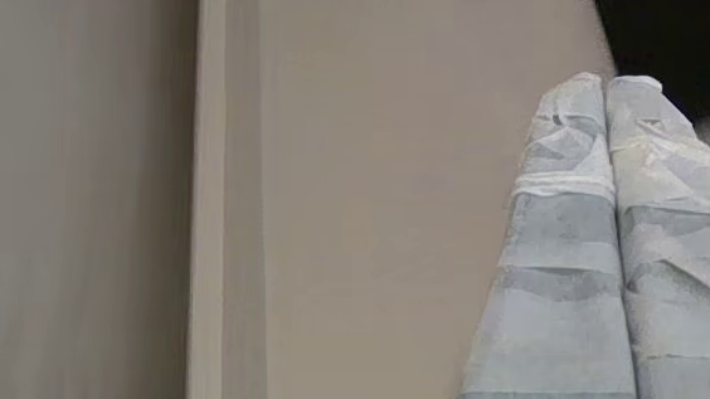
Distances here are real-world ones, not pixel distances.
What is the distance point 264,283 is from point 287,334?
0.03 metres

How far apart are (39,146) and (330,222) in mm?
122

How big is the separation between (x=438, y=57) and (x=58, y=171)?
169mm

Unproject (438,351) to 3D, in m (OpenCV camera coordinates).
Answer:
(0.034, 0.059, 0.321)

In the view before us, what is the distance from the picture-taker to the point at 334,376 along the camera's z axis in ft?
1.13

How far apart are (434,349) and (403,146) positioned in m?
0.10

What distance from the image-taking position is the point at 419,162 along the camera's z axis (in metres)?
0.36

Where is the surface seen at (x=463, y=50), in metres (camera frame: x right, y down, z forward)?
(0.051, -0.068, 0.372)

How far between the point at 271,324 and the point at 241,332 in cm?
1.5

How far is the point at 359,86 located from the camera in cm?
39.7

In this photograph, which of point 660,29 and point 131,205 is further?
point 131,205

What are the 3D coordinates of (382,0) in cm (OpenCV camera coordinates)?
(1.5, -10.0, 41.2)

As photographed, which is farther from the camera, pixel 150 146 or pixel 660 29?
pixel 150 146

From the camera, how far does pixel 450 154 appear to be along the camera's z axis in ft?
1.16

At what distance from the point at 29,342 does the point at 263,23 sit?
0.647ft

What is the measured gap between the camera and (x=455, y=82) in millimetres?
367

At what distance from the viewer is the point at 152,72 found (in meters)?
0.44

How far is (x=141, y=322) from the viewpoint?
38.7 centimetres

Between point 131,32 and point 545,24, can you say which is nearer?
point 545,24

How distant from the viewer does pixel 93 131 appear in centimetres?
39.7

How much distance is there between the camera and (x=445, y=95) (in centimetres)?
36.7
